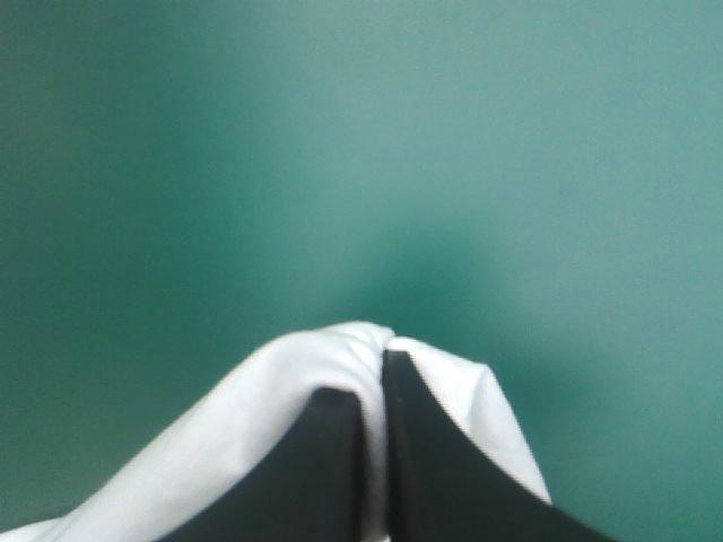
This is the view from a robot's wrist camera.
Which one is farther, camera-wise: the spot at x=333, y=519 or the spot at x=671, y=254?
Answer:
Of the spot at x=333, y=519 and the spot at x=671, y=254, the more distant from the viewpoint is the spot at x=671, y=254.
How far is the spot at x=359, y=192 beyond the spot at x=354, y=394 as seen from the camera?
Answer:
How much farther the spot at x=359, y=192 is than the spot at x=354, y=394 from the camera: 0.071 metres.
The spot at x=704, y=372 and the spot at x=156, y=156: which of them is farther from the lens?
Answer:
In terms of distance to the camera, between the spot at x=704, y=372 and the spot at x=156, y=156 the larger belongs to the spot at x=156, y=156.
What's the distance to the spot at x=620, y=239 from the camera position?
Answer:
From where the picture was taken, the spot at x=620, y=239 is about 0.159 metres away.
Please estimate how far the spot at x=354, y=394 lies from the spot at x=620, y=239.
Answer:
Measured point to point, the spot at x=354, y=394 and the spot at x=620, y=239 are 0.100 metres apart.
